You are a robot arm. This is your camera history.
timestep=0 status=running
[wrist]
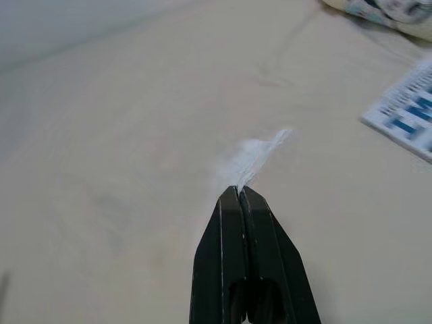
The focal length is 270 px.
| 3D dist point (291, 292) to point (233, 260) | 1.5 cm |
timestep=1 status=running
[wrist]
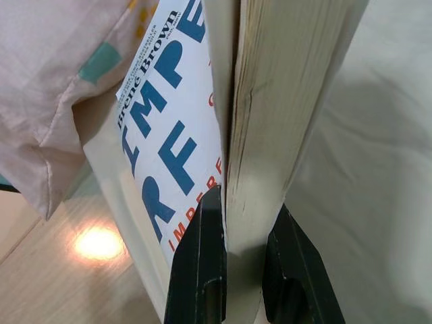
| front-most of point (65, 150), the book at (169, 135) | the book at (169, 135) |
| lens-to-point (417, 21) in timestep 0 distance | 44.8 cm |
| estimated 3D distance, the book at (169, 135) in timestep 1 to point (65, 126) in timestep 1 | 14.4 cm |
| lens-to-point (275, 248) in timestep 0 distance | 7.2 cm |
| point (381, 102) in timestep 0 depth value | 40.8 cm |
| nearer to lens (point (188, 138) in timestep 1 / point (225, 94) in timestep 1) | point (225, 94) in timestep 1 |
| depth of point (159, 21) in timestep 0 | 85.2 cm |
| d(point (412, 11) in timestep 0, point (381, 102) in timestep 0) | 17.8 cm |
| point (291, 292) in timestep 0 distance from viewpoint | 6.4 cm |
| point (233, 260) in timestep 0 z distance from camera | 6.9 cm |
